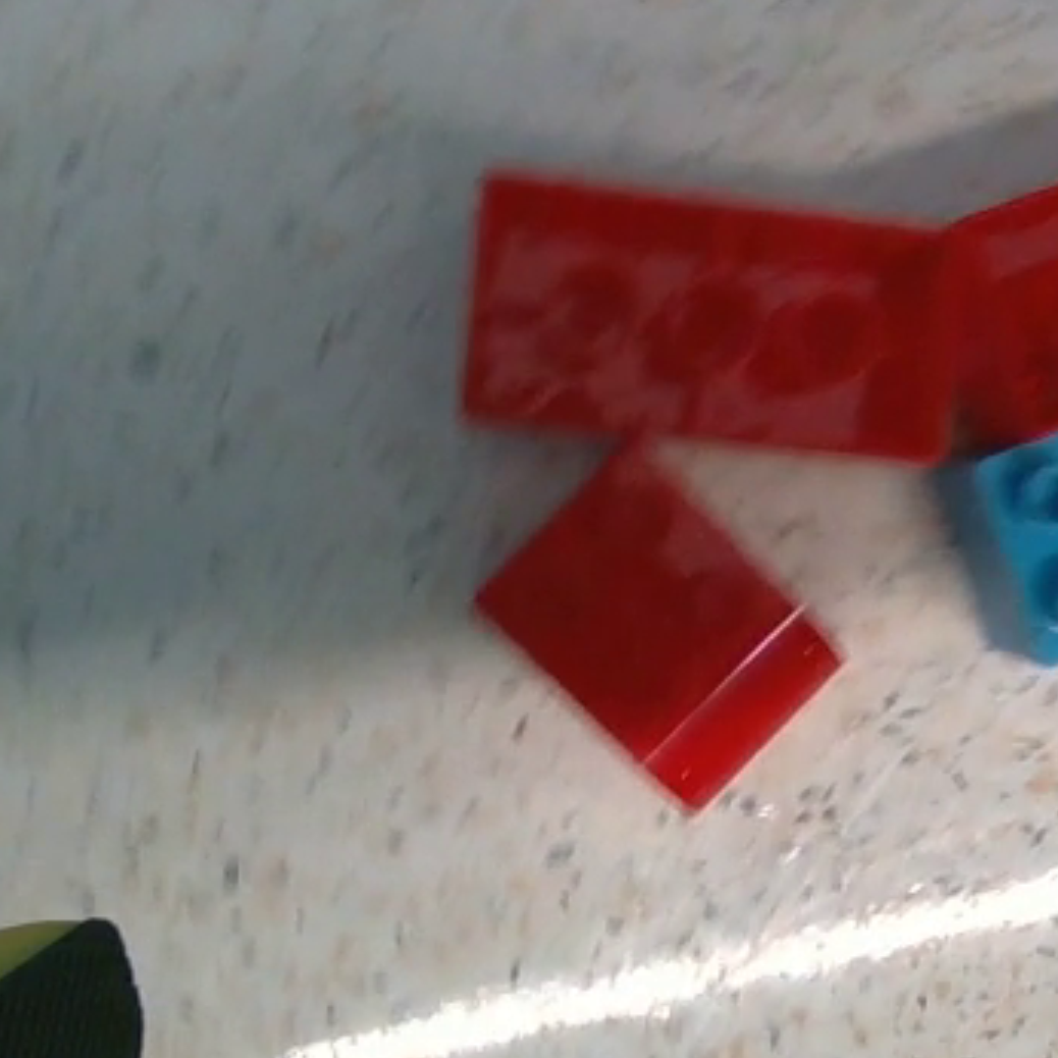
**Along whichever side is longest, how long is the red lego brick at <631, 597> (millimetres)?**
I'd guess 44 millimetres.

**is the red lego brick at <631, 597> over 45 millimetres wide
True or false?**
false

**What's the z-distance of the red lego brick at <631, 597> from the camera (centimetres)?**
Looks like 15.8 centimetres.

